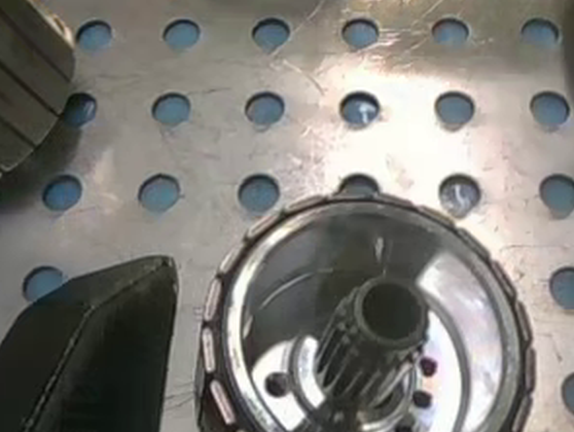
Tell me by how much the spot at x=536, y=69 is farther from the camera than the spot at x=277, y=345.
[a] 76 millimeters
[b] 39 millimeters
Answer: [b]
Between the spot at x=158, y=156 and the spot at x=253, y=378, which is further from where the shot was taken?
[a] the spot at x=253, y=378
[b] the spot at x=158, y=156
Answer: [b]
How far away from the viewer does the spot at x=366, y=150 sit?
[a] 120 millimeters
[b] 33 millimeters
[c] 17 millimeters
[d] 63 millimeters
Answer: [a]
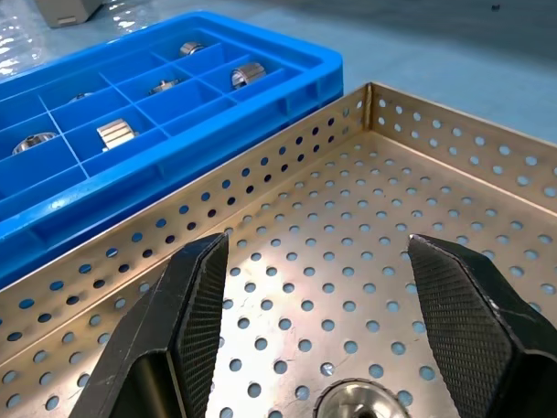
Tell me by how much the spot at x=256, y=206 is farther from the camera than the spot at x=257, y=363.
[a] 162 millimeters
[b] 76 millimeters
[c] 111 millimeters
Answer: [b]
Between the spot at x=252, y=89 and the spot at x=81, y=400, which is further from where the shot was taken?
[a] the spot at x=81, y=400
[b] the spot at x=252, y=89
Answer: [b]
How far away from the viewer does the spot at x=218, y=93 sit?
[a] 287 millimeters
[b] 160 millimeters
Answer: [a]
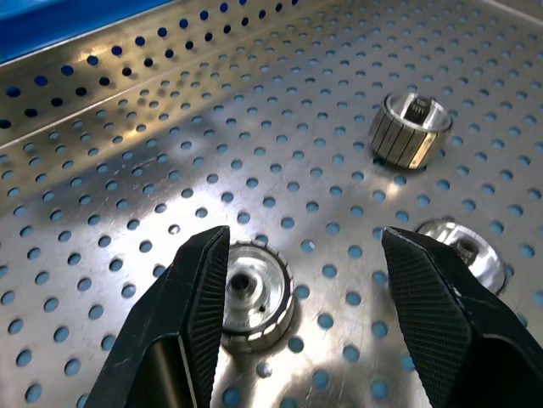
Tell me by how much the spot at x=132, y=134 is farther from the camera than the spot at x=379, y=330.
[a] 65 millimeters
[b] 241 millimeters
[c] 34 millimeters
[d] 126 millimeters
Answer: [a]
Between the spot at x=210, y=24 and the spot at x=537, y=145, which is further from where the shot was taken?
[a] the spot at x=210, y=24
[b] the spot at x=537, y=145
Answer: [a]
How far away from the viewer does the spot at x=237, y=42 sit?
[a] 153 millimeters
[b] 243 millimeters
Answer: [b]
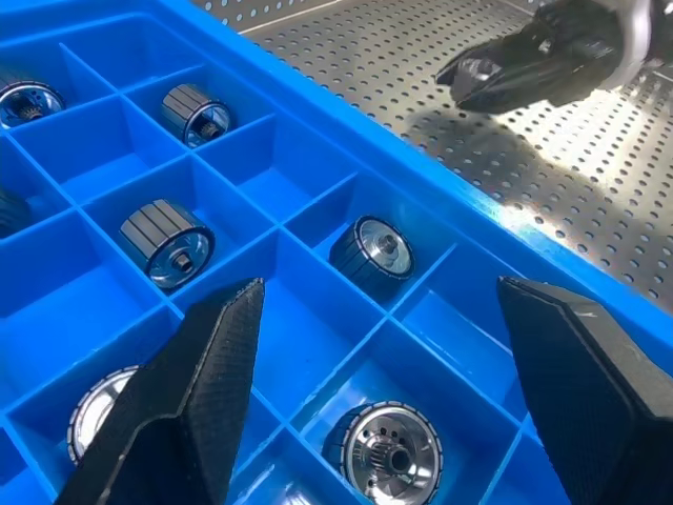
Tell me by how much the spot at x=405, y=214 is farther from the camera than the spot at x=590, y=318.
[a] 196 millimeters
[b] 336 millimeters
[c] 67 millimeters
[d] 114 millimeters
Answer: [d]
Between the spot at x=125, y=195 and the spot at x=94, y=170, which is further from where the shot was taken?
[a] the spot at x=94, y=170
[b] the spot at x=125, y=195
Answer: [a]
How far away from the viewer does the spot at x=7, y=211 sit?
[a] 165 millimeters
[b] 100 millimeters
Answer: [a]
